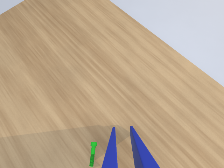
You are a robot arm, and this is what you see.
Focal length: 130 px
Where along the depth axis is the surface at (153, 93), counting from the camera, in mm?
Around 149 mm.
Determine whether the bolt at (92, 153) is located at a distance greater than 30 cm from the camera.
No.
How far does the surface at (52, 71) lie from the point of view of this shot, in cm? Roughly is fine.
Around 16 cm.
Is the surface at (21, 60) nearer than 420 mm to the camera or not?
Yes.
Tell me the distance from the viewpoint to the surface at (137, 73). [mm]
Around 158 mm.
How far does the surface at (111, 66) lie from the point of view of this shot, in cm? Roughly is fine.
Around 16 cm.
